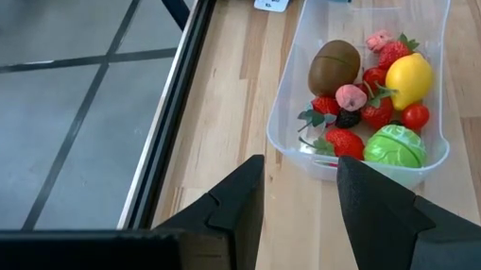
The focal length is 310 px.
### From the jaws, how far left or right is the brown kiwi at (334, 65), in meters?
About 0.045 metres right.

### Would the green ball at (396, 145) remain out ahead of the end effector after it moves 0.054 metres forward? Write 1 for yes and 0 for no.
1

### After a 0.44 metres push forward along its pointing axis, is the end effector still shy of the yellow lemon at (408, 79)? Write 1 for yes and 0 for no.
0

### Are you pointing at the green ball at (396, 145) closely enough that the miss is under 0.05 metres? Write 1 for yes and 0 for no.
0

### Do we move right or left to line up with the yellow lemon at (408, 79)?
From what I can see, right.

